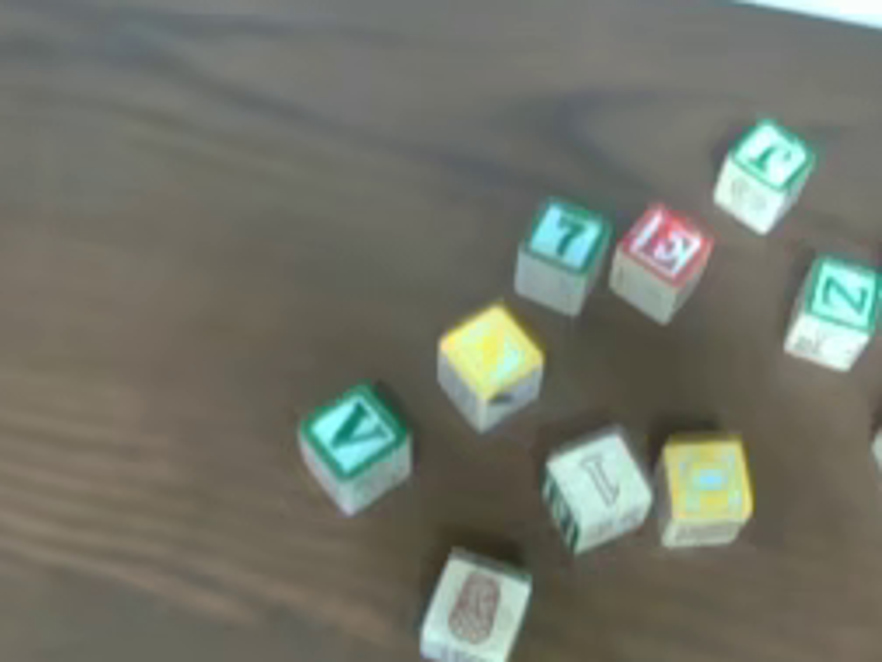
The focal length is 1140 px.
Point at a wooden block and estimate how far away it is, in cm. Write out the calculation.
Location: (484, 352)
Edges: (447, 395), (531, 339)
Apparent size = sqrt((531 - 447)**2 + (395 - 339)**2) = 101 px
Real size ~ 3.9 cm
Depth = focal length * real size / apparent size = 1140 * 3.9 / 101 = 44.0 cm
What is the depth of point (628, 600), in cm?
42.7
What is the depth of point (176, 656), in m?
0.40
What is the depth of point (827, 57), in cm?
55.8
